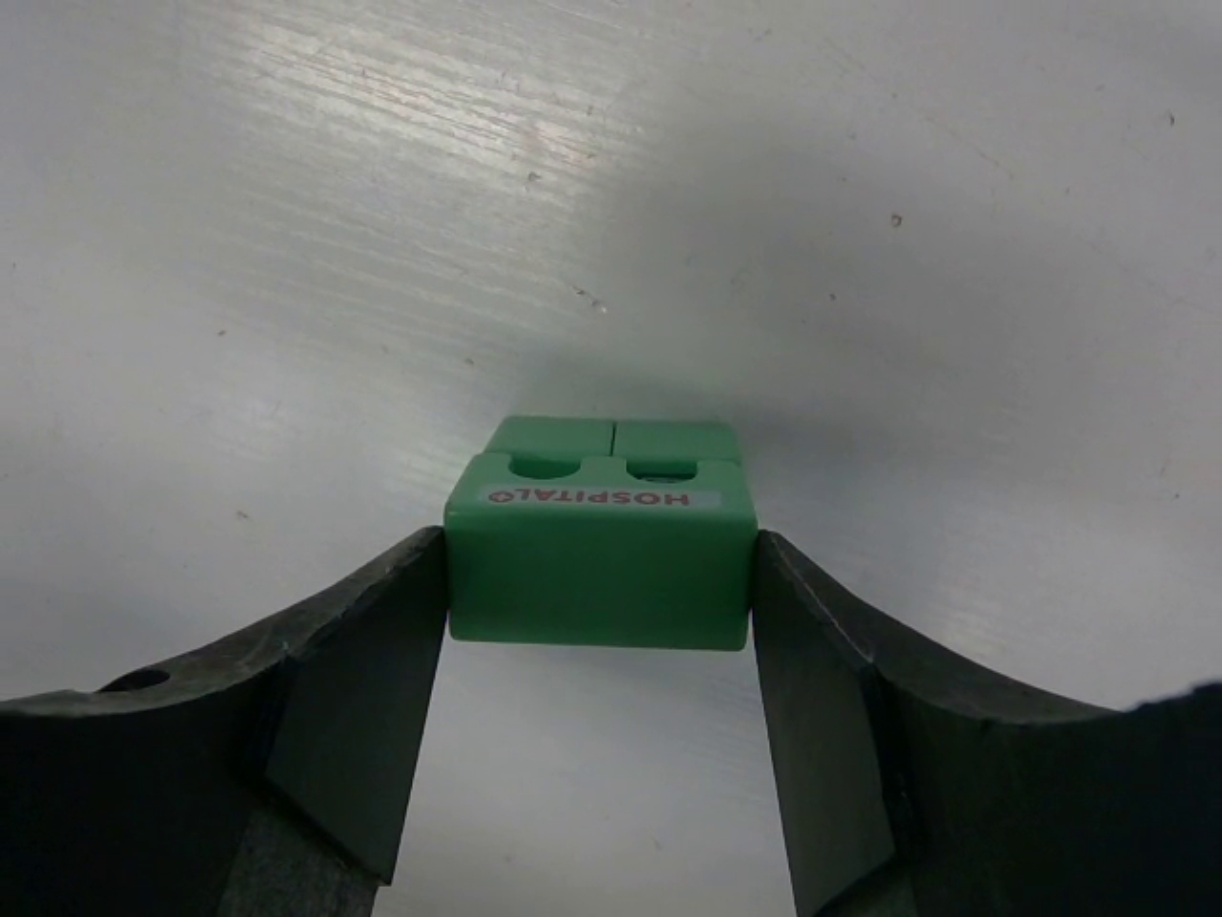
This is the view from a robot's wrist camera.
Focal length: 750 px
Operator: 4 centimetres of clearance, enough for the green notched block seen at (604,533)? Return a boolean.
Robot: False
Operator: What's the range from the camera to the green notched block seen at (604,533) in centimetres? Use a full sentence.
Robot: The depth of the green notched block seen at (604,533) is 13.8 centimetres.
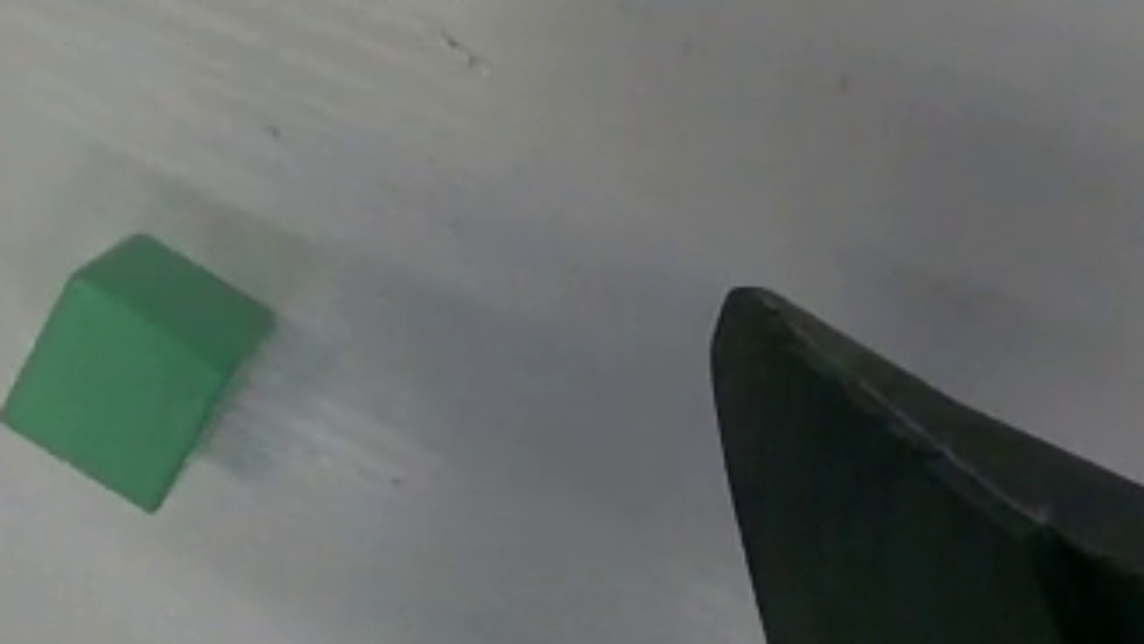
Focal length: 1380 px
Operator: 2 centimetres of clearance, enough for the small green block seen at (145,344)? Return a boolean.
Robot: False
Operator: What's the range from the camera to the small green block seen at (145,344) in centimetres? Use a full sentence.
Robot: The depth of the small green block seen at (145,344) is 21.2 centimetres.
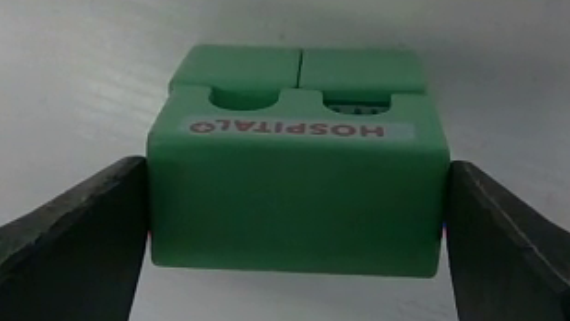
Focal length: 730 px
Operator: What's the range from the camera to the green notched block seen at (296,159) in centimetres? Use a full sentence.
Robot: The depth of the green notched block seen at (296,159) is 13.9 centimetres.
